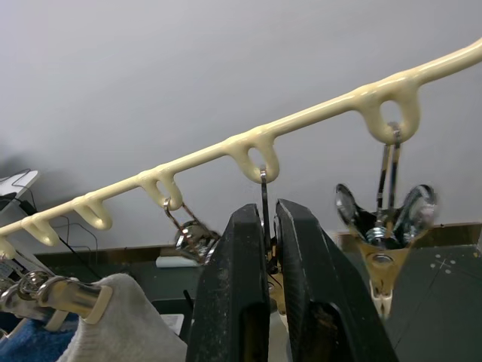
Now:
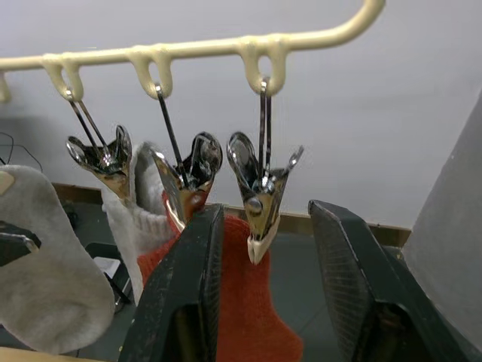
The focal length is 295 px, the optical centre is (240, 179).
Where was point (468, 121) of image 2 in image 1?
out of view
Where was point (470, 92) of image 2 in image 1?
out of view
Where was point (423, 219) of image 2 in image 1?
out of view
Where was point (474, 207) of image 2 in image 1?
out of view
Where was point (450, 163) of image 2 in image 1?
out of view
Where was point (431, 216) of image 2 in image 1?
out of view
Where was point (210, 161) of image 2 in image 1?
moved
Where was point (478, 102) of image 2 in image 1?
out of view
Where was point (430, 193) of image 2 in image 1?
out of view
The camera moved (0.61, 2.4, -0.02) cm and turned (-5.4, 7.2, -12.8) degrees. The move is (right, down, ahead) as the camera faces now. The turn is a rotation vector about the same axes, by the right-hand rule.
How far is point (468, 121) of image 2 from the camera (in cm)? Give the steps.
Match in image 1: out of view, so can't triangulate
Estimated depth ≈ 76.5 cm
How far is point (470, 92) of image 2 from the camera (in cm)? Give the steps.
Match in image 1: out of view, so can't triangulate
Estimated depth ≈ 75.4 cm
